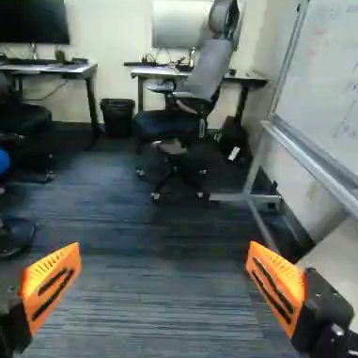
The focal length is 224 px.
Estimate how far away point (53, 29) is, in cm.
208.8
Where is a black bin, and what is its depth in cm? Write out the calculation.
Location: (117, 117)
Edge pixels: (117, 99), (117, 137)
Size in pixels = 137 - 99 = 38 px
Real size ≈ 40.8 cm
Depth = focal length · real size / size in pixels = 224 · 40.8 / 38 = 240.5 cm
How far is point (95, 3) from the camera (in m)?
2.090
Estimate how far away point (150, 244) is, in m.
1.382
